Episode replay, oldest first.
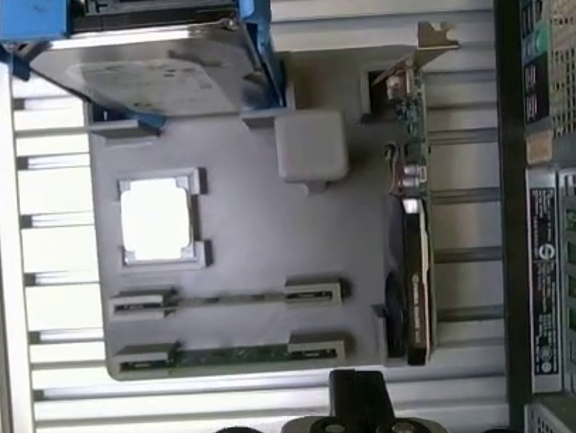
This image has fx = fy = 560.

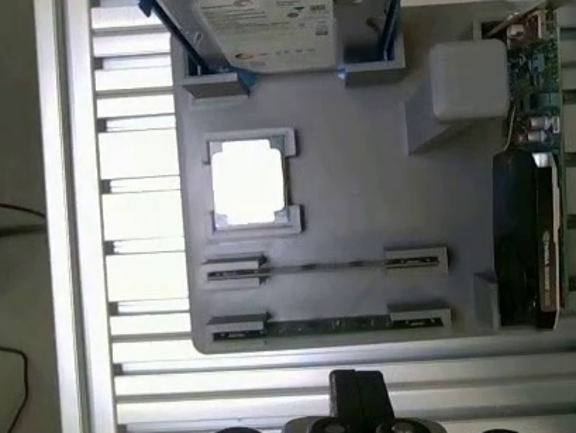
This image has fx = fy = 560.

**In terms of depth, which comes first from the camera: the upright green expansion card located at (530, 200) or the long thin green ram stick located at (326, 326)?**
The upright green expansion card.

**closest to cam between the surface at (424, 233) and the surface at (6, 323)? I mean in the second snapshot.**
The surface at (424, 233).

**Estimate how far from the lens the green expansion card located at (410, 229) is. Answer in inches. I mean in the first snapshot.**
11.3 inches.

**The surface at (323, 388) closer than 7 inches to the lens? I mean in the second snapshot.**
No.

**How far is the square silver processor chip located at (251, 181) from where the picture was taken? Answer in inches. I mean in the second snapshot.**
13.2 inches.

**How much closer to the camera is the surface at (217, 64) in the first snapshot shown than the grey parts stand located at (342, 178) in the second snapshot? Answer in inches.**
3.4 inches.

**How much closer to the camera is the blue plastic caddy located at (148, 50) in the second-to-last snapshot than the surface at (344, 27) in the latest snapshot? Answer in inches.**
1.4 inches.

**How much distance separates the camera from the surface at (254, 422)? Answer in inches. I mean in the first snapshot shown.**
14.8 inches.

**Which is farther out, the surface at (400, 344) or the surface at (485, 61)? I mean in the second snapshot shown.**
The surface at (400, 344).

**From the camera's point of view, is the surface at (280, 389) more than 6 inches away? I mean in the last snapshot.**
Yes.

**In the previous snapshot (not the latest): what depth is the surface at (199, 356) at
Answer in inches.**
14.5 inches.

